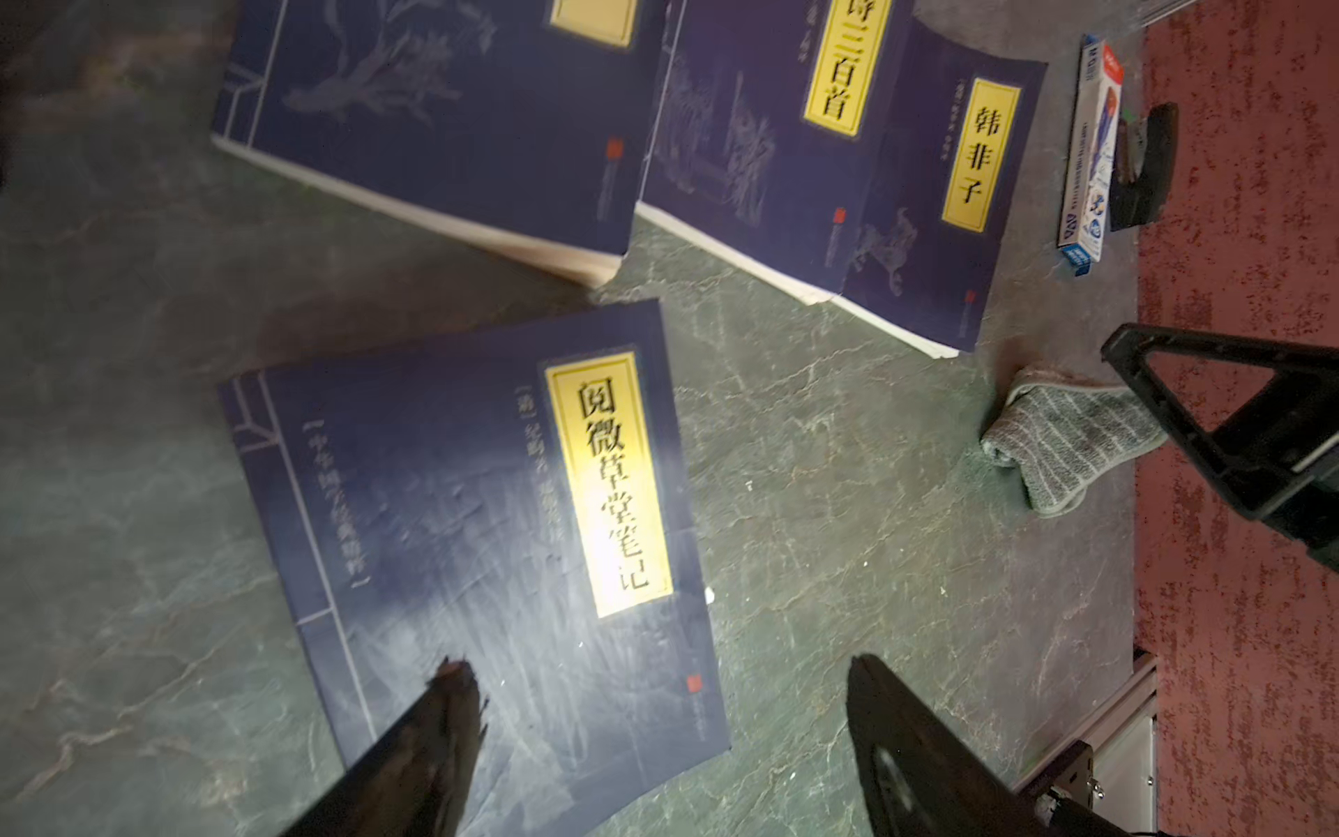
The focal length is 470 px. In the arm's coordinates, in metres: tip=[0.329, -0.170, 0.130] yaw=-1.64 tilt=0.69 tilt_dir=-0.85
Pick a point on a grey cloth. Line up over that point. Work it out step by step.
Grey cloth: pixel (1065, 441)
Spot straight below the gripper: (547, 566)
Offset right in the image ≈ 0.400 m
Offset up in the image ≈ 0.029 m
Image right, in the arm's axes = (cos(yaw), sin(yaw)) = (cos(-1.64), sin(-1.64)) = (-0.069, -0.998)
Image up, in the arm's axes = (-sin(yaw), cos(yaw)) = (0.998, -0.069)
Move = offset right × image right + offset up × image up = 0.400 × (-0.069, -0.998) + 0.029 × (0.998, -0.069) = (0.001, -0.401) m
Goal = tip + move = (0.329, -0.170) + (0.001, -0.401) = (0.330, -0.571) m
Length of the move = √(0.001² + (-0.401)²) = 0.401 m
Lined up already (within 0.02 m)? 0.401 ≥ 0.02, so no
